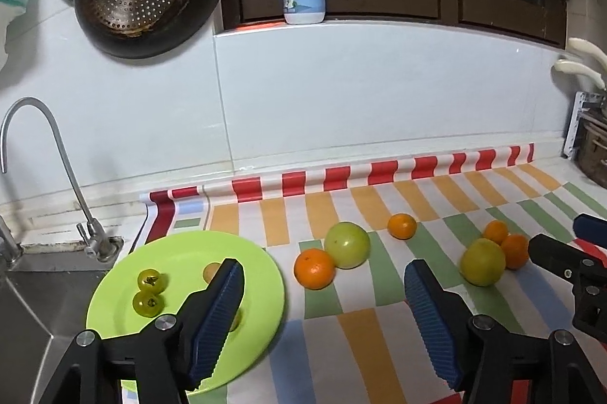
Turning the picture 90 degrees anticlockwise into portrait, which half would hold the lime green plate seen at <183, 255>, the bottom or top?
Bottom.
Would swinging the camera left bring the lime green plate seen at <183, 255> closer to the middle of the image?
Yes.
